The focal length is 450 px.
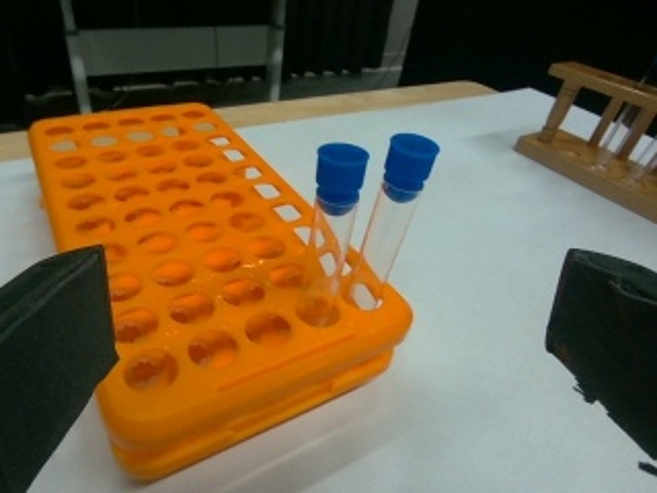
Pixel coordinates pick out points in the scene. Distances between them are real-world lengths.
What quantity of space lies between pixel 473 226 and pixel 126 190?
0.796 feet

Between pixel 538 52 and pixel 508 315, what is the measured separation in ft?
3.666

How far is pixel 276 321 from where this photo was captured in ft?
0.582

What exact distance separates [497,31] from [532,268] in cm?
114.9

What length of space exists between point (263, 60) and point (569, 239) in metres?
1.725

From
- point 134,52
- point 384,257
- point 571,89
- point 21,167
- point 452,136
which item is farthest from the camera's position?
point 134,52

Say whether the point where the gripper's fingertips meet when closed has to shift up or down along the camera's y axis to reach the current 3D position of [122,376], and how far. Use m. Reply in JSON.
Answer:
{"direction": "down", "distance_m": 0.036}

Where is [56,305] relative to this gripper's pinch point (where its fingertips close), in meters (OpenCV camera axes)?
(-0.041, 0.002, -0.048)

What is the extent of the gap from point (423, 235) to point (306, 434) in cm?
17.8

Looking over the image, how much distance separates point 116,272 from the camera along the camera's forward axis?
0.593 feet

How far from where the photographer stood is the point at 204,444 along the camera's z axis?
15.9 centimetres

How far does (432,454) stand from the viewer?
0.193 meters

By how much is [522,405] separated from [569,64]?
0.337 meters

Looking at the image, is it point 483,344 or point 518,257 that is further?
point 518,257

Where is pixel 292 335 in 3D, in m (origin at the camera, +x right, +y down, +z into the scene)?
(-0.014, 0.034, 0.169)

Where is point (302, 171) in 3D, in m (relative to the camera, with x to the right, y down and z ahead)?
(-0.022, -0.062, 0.371)

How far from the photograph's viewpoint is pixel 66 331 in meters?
0.068

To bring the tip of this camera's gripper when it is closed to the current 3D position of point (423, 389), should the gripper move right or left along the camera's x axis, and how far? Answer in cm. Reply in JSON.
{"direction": "right", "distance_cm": 4.6}

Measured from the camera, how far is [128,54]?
4.941ft

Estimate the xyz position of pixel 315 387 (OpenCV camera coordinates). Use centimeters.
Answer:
(-0.6, 5.6, 17.9)

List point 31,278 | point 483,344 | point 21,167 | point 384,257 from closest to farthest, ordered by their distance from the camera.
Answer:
point 31,278, point 384,257, point 483,344, point 21,167

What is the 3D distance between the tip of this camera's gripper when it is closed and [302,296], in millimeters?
68

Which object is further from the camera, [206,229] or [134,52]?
[134,52]

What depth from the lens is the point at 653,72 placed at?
0.380 metres

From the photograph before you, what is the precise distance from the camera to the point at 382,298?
19.2cm

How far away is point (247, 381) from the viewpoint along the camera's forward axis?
0.497 feet

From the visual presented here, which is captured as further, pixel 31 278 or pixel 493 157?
pixel 493 157
